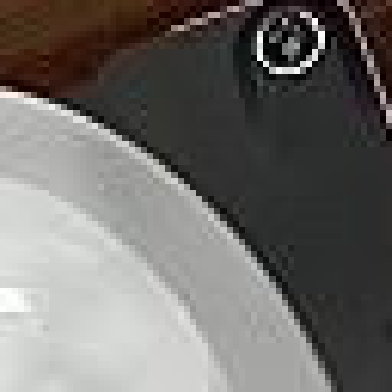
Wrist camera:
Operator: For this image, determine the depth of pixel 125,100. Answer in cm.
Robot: 47.8 centimetres
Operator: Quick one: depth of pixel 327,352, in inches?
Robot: 15.1 inches
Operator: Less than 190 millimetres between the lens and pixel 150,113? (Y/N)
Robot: N
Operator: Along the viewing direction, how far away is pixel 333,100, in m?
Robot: 0.419 metres
